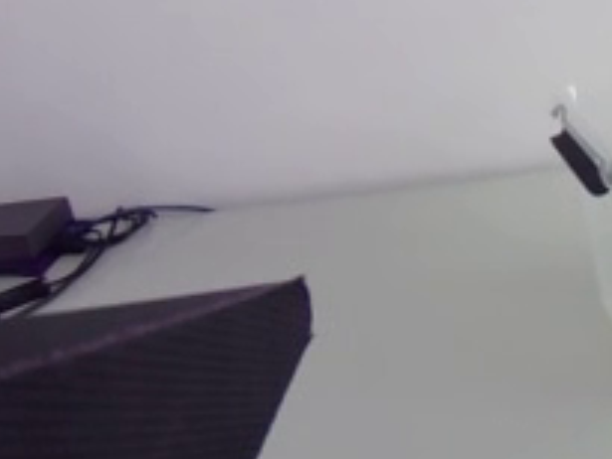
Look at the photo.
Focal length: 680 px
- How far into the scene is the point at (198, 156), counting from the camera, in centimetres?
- 86.3 centimetres
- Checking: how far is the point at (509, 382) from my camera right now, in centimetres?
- 45.5 centimetres
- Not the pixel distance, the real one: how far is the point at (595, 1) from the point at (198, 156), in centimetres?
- 52.4 centimetres
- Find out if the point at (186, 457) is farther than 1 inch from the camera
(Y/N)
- Y
